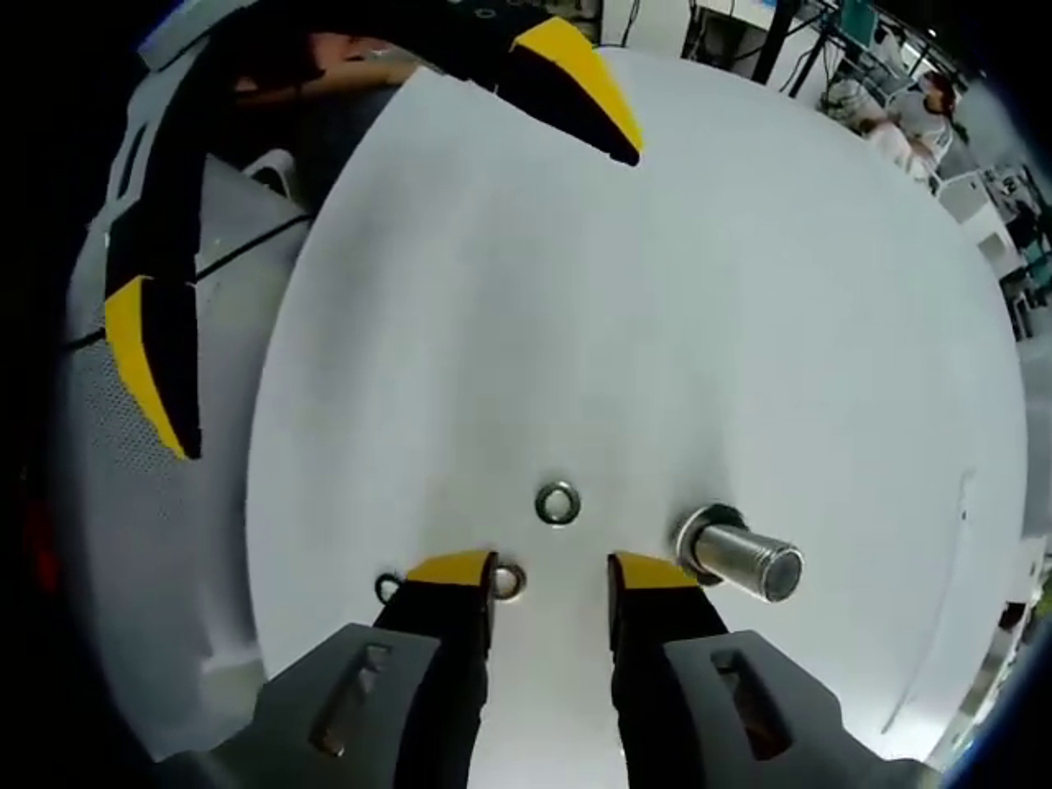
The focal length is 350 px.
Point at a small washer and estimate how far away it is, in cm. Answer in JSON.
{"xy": [556, 489], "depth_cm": 14.5}
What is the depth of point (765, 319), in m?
0.16
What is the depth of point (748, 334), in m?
0.15
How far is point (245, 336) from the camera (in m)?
0.16
